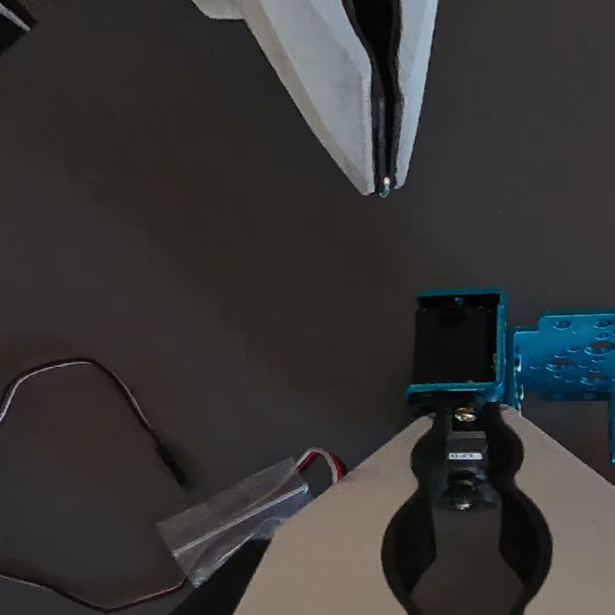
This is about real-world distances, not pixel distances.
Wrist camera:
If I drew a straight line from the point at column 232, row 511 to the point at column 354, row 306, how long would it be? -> The distance from the point at column 232, row 511 to the point at column 354, row 306 is 7.7 centimetres.
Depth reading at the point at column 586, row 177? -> In this image, the depth of the point at column 586, row 177 is roughly 21.5 centimetres.
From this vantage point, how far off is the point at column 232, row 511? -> The camera sees the point at column 232, row 511 at a depth of 18.1 centimetres.
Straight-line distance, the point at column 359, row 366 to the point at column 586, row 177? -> Measured in 3D, the distance from the point at column 359, row 366 to the point at column 586, row 177 is 10.2 centimetres.
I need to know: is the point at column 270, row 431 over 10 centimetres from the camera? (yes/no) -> yes
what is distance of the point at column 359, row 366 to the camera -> In camera coordinates, the point at column 359, row 366 has a depth of 20.8 centimetres.
